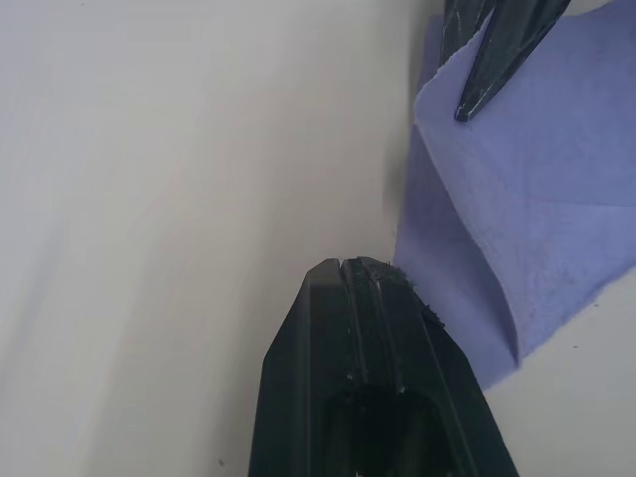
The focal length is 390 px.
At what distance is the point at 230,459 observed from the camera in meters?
0.091

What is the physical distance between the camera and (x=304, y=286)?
0.076 metres

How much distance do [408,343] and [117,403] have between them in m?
0.083

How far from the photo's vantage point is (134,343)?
108mm

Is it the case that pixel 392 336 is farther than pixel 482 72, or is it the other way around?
pixel 482 72

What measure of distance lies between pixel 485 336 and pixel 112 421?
95 mm

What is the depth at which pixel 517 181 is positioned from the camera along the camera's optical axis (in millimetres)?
98

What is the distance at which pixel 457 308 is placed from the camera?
87 millimetres

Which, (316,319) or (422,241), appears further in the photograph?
(422,241)

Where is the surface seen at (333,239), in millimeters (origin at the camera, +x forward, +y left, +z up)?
(110, -4, -1)

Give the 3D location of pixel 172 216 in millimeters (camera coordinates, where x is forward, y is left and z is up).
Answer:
(125, 47, 7)

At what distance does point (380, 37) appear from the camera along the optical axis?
0.471ft

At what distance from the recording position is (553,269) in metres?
0.089

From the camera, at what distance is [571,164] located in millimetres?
101

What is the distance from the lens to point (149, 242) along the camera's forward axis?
0.398ft

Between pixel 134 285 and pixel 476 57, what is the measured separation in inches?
4.38

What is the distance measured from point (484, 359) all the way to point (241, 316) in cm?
6.1

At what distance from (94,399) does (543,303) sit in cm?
11.5

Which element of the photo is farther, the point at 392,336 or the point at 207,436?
the point at 207,436

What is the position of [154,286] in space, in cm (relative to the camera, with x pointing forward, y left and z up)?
(11.5, 4.8, -1.4)
